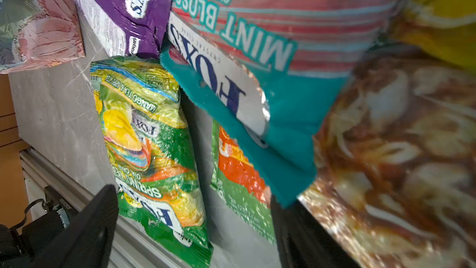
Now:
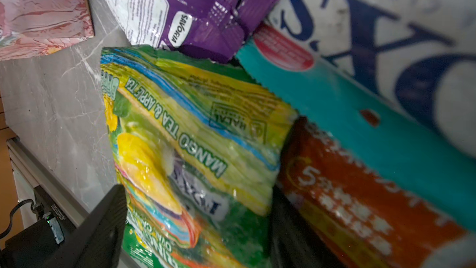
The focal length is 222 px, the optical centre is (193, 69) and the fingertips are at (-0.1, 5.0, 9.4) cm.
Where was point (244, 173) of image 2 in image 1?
[164, 107]
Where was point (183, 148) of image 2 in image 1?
[135, 102]
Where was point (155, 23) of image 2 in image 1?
[121, 43]
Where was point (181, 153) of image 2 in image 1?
[134, 105]
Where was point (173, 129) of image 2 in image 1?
[129, 94]
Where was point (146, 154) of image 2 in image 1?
[119, 119]
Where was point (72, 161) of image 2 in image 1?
[75, 155]
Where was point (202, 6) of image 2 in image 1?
[141, 33]
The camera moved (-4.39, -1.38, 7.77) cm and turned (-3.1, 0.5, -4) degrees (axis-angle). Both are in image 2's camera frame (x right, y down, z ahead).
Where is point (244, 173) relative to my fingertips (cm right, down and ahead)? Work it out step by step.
Same point in image 1: (164, 107)
Lens distortion: small
Corrected for the turn = (164, 107) rotated by (3.1, -0.5, 4) degrees = (160, 93)
Shift in x = 160 - 244 = -84 px
Pixels from centre = 160 - 193 = -33 px
Depth = (focal length × move right - pixels from centre × move ahead) / shift = (222 × (-4.39) - (-33) × 7.77) / (-84) = (-974.58 - (-256.41)) / (-84) = -718.17 / (-84) = 8.5 cm
Right of the camera ≈ 2.0 cm
Down from the camera ≈ 3.8 cm
From the fingertips = (right, down, depth) - fingertips = (2.0, 3.8, 8.5) - (-0.1, 5.0, 9.4) = (2.1, -1.2, -0.9) cm
Would the fingertips close on that exact spot? maybe
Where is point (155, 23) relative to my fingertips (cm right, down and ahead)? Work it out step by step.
Same point in image 1: (121, 43)
Lens distortion: small
Corrected for the turn = (121, 43) rotated by (3.1, -0.5, 4) degrees = (121, 26)
Shift in x = 121 - 155 = -34 px
Pixels from centre = 121 - 193 = -72 px
Depth = (focal length × move right - pixels from centre × move ahead) / shift = (222 × (-4.39) - (-72) × 7.77) / (-34) = (-974.58 - (-559.44)) / (-34) = -415.14 / (-34) = 12.2 cm
Right of the camera = (x - centre x) × depth / focal length = (155 - 193) × 12.2 / 222 = -2.1 cm
Down from the camera = (y - centre y) × depth / focal length = (23 - 69) × 12.2 / 222 = -2.5 cm
From the fingertips = (right, down, depth) - fingertips = (-2.1, -2.5, 12.2) - (-0.1, 5.0, 9.4) = (-2.0, -7.5, 2.8) cm
Would the fingertips close on that exact spot? no
